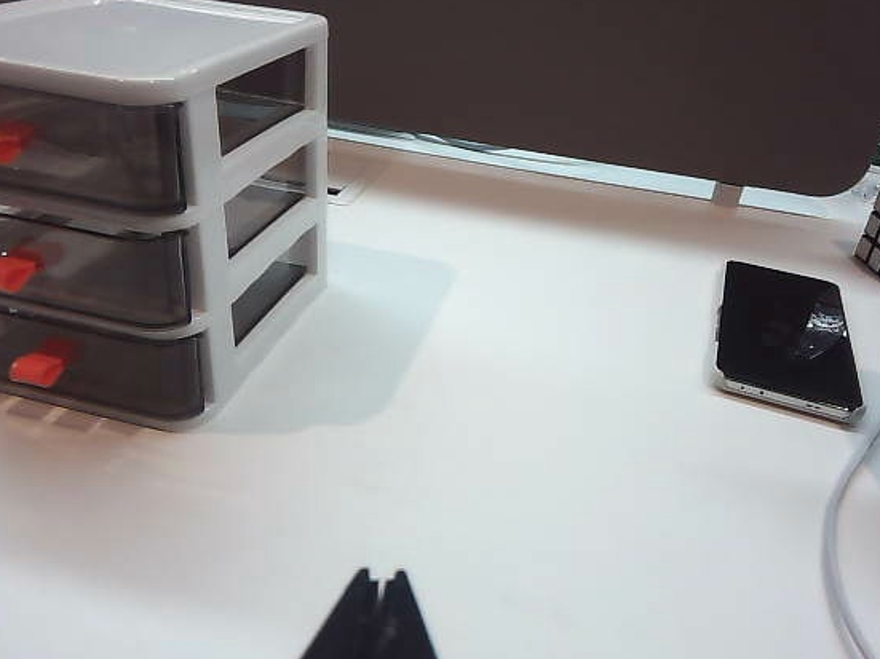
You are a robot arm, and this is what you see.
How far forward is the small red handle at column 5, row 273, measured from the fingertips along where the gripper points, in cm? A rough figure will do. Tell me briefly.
Estimated 18 centimetres.

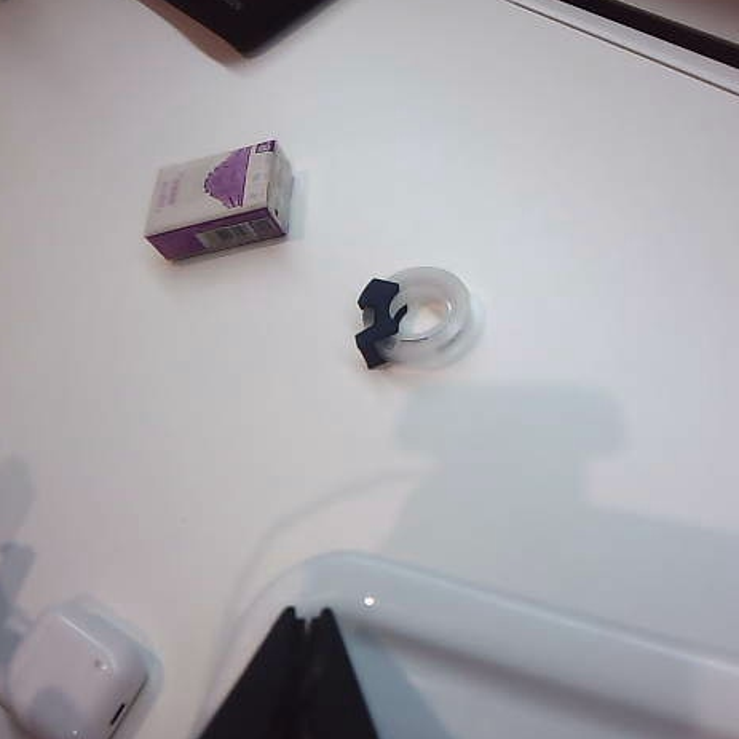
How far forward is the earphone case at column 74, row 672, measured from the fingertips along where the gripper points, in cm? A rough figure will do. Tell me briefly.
Estimated 10 centimetres.

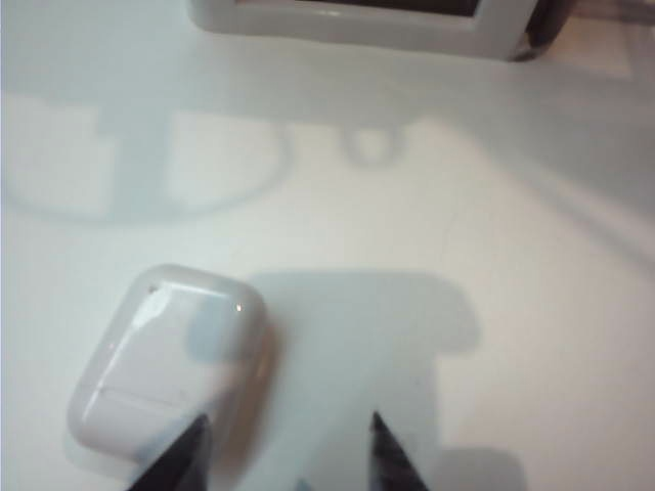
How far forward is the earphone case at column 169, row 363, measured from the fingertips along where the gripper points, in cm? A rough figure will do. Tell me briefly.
Estimated 3 centimetres.

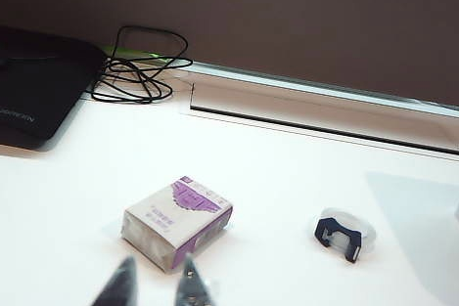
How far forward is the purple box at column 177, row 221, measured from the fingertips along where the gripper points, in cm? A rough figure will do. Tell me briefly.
Estimated 19 centimetres.

